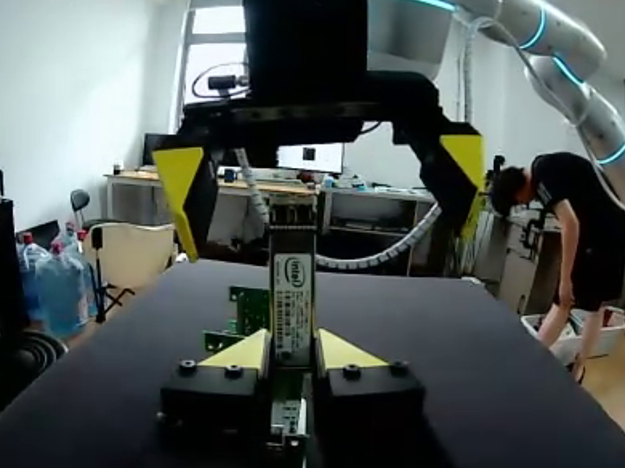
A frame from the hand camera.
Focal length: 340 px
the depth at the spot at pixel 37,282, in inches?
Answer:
approximately 52.9 inches
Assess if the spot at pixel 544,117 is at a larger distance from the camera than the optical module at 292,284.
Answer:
yes
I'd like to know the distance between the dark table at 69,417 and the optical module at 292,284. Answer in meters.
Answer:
approximately 0.306 meters
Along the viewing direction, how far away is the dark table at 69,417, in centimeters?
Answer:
approximately 23.2 centimeters
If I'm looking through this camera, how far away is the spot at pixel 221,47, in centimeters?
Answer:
approximately 299.4 centimeters
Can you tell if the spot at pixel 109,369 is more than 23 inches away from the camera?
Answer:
no
